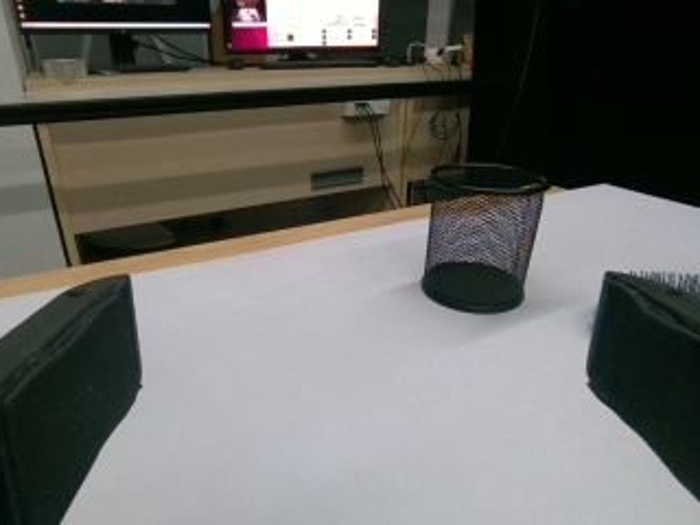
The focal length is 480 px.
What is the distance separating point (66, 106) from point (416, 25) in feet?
15.588

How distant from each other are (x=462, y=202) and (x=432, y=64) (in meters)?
1.650

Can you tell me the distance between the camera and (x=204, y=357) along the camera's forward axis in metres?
0.306

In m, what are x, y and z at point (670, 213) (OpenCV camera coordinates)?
(0.396, -0.061, 0.620)

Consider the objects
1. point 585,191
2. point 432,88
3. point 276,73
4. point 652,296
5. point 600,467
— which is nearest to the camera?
point 652,296

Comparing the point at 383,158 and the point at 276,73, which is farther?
the point at 383,158

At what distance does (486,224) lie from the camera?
0.344 m

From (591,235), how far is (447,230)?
259 millimetres

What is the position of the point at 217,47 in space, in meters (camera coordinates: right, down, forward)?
(-0.477, -0.776, 1.661)

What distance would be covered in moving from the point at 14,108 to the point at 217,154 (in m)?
0.604

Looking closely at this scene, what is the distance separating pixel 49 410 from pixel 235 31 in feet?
5.986

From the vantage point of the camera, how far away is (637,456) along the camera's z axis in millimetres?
246

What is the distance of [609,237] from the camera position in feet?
1.751

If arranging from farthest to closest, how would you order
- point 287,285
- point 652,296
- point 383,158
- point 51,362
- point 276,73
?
point 383,158 → point 276,73 → point 287,285 → point 652,296 → point 51,362

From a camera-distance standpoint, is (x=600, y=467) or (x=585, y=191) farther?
(x=585, y=191)

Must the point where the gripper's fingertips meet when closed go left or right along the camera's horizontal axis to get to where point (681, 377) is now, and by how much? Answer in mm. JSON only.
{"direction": "right", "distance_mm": 49}

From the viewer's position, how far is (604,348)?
0.300ft

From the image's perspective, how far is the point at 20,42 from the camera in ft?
4.193

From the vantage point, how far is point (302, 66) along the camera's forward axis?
5.594 ft

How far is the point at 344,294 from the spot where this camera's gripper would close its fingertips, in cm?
28.4

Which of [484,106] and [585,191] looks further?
[484,106]

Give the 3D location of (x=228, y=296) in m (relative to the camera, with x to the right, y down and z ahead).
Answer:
(-0.101, 0.028, 0.387)

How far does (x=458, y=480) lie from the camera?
0.227 m

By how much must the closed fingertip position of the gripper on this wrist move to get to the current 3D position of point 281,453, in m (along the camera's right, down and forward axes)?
(-0.036, 0.090, 0.122)

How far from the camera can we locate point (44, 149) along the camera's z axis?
1181mm

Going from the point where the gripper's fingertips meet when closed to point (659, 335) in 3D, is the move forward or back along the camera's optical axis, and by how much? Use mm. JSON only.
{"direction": "back", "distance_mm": 34}

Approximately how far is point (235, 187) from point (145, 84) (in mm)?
408
